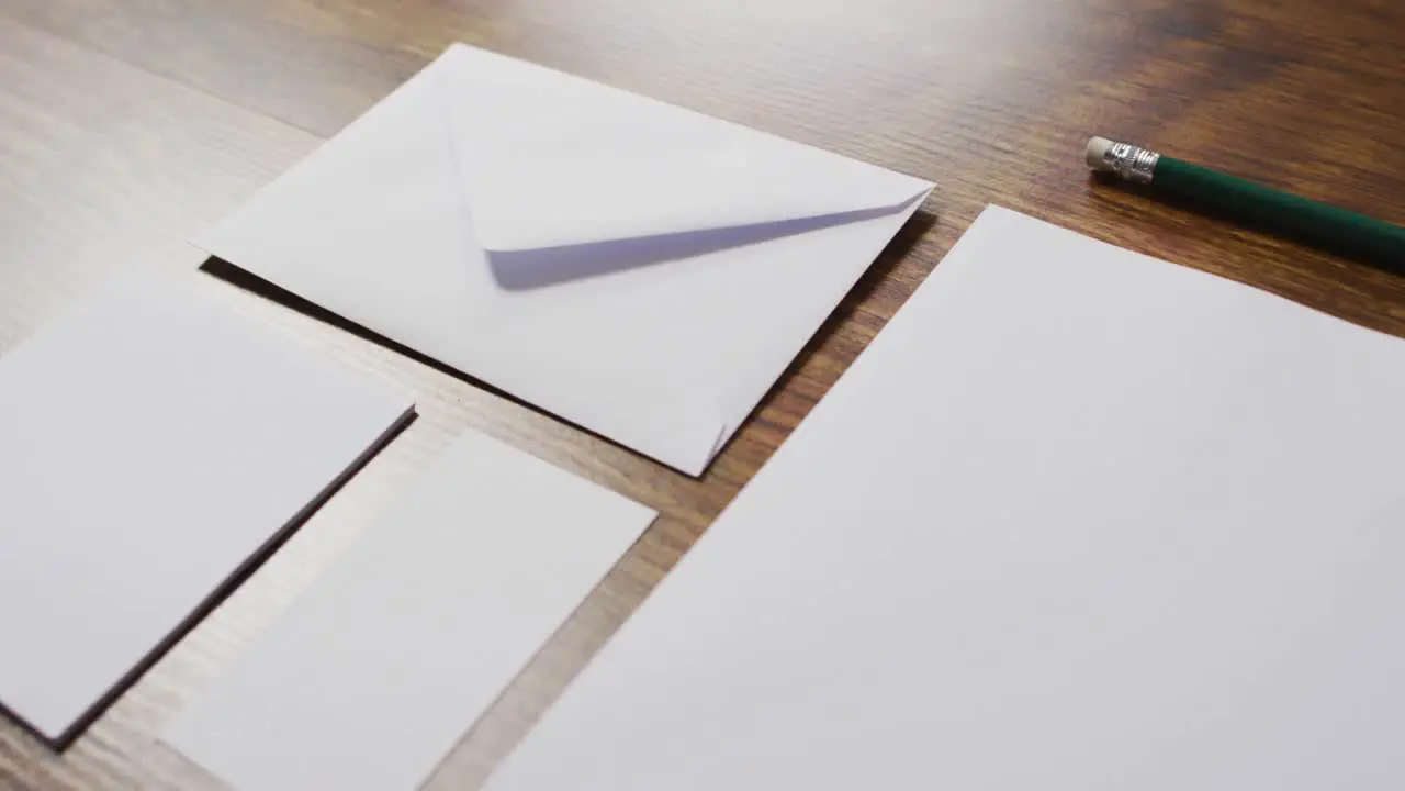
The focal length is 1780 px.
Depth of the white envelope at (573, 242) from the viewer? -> 39.8 cm.
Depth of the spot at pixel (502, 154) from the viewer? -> 42.4 cm.
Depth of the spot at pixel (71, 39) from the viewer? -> 49.2 cm.
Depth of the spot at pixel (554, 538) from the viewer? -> 35.5 cm.
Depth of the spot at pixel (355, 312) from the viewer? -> 39.7 cm.
